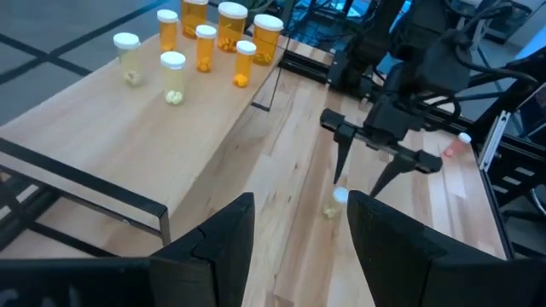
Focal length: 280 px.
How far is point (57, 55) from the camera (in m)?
1.87
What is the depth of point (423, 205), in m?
0.54
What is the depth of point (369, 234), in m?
0.09
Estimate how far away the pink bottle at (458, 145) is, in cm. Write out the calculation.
Real size ~ 6.5 cm
Endpoints: (448, 156), (468, 135)
Size in pixels = sqrt((468 - 448)**2 + (156 - 135)**2) = 29 px
Distance from the camera = focal length * real size / size in pixels = 280 * 6.5 / 29 = 62.8 cm
